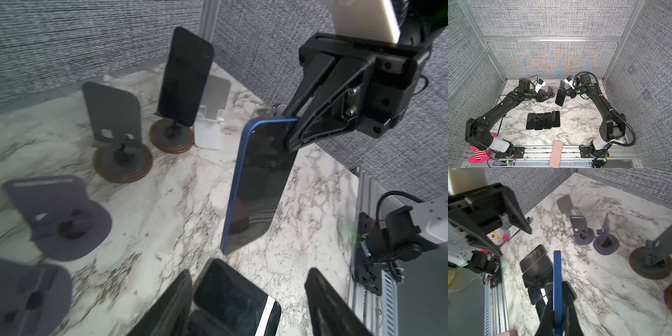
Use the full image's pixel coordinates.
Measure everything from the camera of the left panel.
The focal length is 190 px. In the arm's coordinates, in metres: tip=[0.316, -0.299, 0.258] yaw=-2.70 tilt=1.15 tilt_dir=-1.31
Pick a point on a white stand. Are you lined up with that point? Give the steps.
White stand: pixel (210, 128)
Spot straight below the gripper: (181, 311)
Error right in the image ≈ -0.003 m
Error up in the image ≈ 0.360 m
Image right, in the arm's axes = (cos(yaw), sin(yaw)) = (cos(-2.70), sin(-2.70)) = (-0.904, -0.427)
Image up, in the arm's axes = (-sin(yaw), cos(yaw)) = (0.427, -0.904)
Move = error right × image right + error up × image up = -0.003 × (-0.904, -0.427) + 0.360 × (0.427, -0.904) = (0.156, -0.324) m
Target = tip + move = (0.316, -0.299) + (0.156, -0.324) = (0.472, -0.623) m
Length of the move = √(0.156² + (-0.324)²) = 0.360 m
Lined up (within 0.02 m)? 0.360 ≥ 0.02, so no
